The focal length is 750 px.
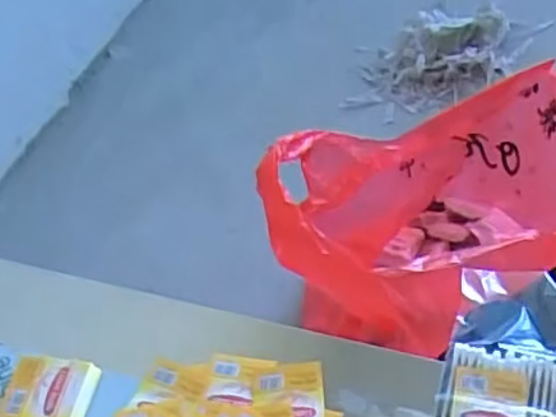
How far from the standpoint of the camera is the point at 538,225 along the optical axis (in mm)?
949

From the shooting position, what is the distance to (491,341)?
0.425 m

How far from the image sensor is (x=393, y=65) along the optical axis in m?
1.306

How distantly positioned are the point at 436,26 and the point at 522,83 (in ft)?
1.466

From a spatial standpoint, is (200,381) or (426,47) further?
(426,47)

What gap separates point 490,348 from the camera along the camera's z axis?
422 millimetres

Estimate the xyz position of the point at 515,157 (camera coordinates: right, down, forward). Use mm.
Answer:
(305, -66, 940)

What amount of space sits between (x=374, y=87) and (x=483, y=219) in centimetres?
41.0

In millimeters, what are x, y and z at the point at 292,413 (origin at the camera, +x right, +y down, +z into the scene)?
(8, 114, 419)

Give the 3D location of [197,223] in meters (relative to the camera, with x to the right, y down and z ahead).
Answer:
(-0.124, 0.024, 1.182)

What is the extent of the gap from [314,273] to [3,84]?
81.8cm

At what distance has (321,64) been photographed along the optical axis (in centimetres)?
134.7

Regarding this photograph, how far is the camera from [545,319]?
1.410 ft

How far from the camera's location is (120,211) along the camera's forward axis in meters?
1.190

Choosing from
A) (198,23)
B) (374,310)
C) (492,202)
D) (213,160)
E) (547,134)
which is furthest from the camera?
(198,23)

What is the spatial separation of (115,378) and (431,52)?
0.969m

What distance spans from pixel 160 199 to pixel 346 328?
0.399 metres

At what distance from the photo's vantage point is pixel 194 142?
1.254 m

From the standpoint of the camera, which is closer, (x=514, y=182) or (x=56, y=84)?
(x=514, y=182)

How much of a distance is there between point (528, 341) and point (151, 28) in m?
1.213

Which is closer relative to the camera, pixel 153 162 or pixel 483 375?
pixel 483 375

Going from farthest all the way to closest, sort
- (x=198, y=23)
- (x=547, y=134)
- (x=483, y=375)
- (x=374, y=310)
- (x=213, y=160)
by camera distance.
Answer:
(x=198, y=23) > (x=213, y=160) > (x=547, y=134) > (x=374, y=310) > (x=483, y=375)

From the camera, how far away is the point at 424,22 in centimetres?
130.8
